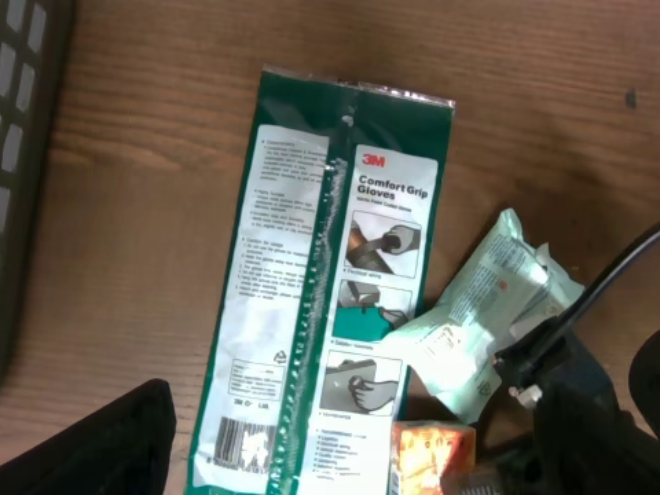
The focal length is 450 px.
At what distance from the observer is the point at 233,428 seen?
0.282 m

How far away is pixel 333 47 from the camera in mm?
321

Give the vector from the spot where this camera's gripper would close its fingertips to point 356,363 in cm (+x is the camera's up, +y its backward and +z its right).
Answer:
(-4.2, -19.6, 1.4)

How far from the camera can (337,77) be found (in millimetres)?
319

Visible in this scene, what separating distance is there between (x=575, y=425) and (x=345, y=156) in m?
0.250

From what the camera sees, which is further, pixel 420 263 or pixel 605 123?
pixel 605 123

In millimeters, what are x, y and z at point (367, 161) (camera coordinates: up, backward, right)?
(59, -305, 26)

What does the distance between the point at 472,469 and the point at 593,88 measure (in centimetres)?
28.8

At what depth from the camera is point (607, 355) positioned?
0.314 meters

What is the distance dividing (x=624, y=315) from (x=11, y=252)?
41.7 cm

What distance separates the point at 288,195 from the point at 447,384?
16.0 cm

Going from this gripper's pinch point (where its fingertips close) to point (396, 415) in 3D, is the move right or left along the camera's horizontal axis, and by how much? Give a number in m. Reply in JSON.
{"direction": "right", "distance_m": 0.041}

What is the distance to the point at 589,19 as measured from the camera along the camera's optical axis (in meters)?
0.333

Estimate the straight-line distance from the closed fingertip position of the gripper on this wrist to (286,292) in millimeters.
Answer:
199

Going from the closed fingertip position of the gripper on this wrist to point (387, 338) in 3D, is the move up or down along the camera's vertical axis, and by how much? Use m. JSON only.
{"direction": "down", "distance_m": 0.025}

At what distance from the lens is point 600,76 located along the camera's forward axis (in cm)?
33.0

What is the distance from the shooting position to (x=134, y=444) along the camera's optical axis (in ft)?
0.284

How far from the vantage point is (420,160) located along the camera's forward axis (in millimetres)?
309

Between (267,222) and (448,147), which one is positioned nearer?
(267,222)

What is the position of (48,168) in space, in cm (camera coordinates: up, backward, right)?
(5.3, -30.4, -18.7)

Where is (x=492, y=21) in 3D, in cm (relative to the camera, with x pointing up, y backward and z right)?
(17.1, -32.9, 12.3)

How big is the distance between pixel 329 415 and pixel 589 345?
0.194 metres

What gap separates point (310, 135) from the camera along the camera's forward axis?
305 mm

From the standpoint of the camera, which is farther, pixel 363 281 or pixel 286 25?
pixel 286 25

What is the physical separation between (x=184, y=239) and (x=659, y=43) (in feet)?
1.278
